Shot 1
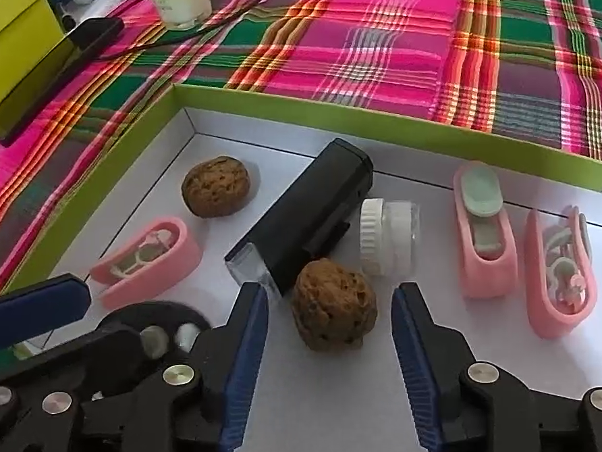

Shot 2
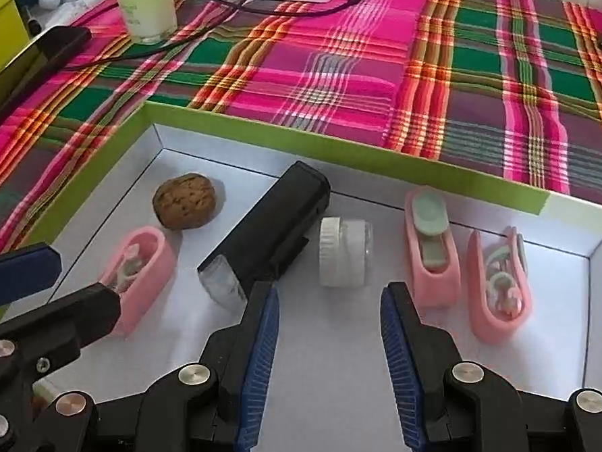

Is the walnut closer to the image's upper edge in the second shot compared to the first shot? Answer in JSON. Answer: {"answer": "yes"}
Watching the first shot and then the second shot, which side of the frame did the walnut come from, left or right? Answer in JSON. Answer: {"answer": "right"}
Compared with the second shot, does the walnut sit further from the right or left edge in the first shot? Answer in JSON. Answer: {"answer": "left"}
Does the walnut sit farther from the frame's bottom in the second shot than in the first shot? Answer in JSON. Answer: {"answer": "yes"}
